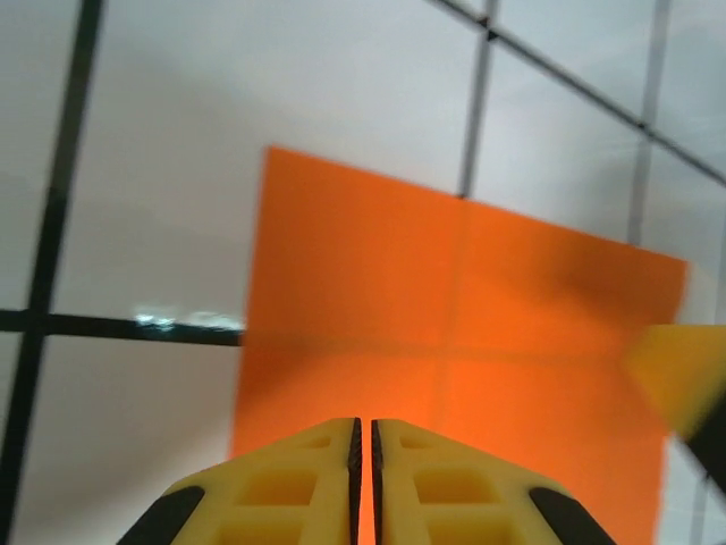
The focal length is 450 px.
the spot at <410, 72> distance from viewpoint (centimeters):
12.2
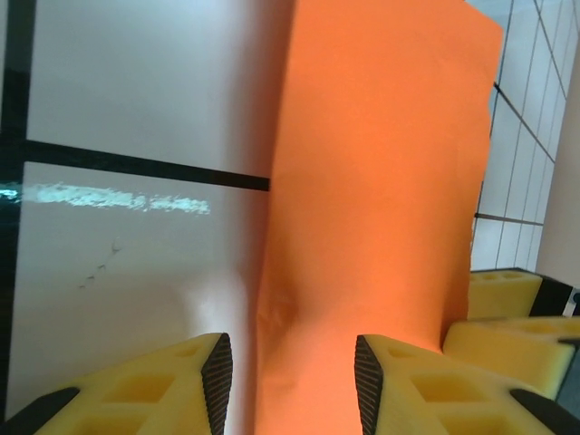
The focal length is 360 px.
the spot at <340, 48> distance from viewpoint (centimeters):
11.0
